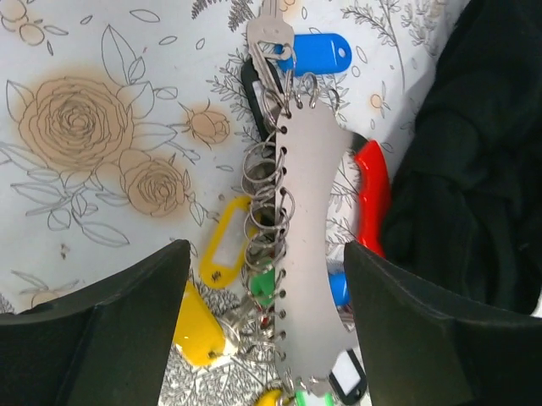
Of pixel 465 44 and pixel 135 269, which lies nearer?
pixel 135 269

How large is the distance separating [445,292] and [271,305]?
9.2cm

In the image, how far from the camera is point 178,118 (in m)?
0.15

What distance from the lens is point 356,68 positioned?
0.20m

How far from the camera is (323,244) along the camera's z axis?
17.9cm

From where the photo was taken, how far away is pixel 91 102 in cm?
14.0

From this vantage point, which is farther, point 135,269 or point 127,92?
point 127,92

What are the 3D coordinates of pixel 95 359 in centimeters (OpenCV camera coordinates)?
(-3.9, 3.4, 7.2)

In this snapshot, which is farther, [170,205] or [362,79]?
[362,79]

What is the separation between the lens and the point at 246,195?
0.17 m

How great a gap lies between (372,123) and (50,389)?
0.19m

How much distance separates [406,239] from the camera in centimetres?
18.5

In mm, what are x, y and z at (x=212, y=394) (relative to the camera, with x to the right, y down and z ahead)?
(-31, 97, 169)

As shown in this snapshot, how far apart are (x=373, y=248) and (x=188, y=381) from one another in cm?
12.3

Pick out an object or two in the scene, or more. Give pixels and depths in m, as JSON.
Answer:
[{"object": "flat grey plate", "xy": [305, 212], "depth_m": 0.175}, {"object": "keys", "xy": [222, 255], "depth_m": 0.167}, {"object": "black pouch", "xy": [474, 169], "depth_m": 0.188}]

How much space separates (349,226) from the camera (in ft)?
0.65

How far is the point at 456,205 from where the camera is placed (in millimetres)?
173

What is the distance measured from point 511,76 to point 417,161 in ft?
0.24
